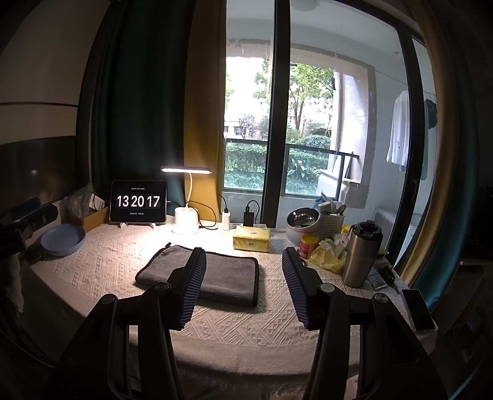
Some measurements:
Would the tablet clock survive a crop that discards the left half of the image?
no
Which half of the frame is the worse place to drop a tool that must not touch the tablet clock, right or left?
left
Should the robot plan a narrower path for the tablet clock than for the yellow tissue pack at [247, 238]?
no
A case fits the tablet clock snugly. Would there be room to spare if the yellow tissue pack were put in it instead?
yes
